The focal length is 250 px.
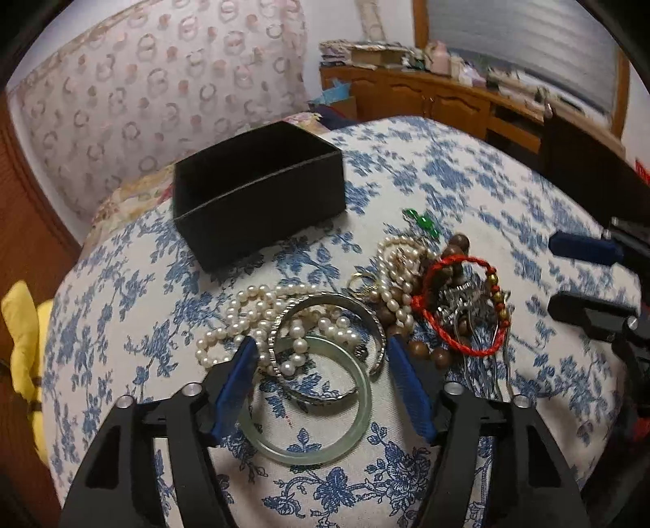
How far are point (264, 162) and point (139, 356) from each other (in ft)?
0.752

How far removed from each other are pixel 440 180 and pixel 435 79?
1.327 metres

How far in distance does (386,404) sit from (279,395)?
0.057 metres

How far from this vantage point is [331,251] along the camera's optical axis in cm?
18.3

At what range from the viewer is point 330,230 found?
0.645ft

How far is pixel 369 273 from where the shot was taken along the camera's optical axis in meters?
0.167

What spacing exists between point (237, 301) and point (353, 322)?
7.5cm

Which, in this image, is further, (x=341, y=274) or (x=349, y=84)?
(x=349, y=84)

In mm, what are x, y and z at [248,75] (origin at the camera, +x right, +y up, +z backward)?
(-584, 1546, -1397)

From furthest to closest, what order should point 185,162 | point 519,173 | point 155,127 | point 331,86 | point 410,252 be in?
point 331,86 → point 155,127 → point 519,173 → point 185,162 → point 410,252

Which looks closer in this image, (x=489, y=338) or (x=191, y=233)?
(x=489, y=338)

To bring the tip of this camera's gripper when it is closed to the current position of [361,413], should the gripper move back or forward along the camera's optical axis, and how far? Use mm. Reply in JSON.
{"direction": "back", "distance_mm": 21}

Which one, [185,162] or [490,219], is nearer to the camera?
[490,219]

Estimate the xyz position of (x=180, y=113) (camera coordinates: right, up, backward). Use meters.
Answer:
(-1.069, 1.209, -1.336)

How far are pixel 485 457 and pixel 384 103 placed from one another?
71.96 inches

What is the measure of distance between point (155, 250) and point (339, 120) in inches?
46.86

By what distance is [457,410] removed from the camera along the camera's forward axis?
0.062 m

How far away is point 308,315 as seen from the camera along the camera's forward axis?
14.5 centimetres

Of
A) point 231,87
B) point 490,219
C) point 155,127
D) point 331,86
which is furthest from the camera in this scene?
point 331,86

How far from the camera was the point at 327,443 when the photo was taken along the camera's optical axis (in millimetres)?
105

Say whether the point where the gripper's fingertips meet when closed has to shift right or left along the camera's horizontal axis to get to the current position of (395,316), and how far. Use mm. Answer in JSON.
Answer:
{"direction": "right", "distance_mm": 39}

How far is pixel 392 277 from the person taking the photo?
151 mm

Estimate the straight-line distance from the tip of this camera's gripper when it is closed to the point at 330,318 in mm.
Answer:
18

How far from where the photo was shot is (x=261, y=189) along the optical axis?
0.154 meters

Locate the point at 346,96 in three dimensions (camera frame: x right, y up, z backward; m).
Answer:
(0.162, 1.353, -1.515)

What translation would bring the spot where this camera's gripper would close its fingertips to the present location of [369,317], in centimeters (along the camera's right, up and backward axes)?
(2.6, 1.2, -0.7)

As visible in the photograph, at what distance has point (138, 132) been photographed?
1.214 m
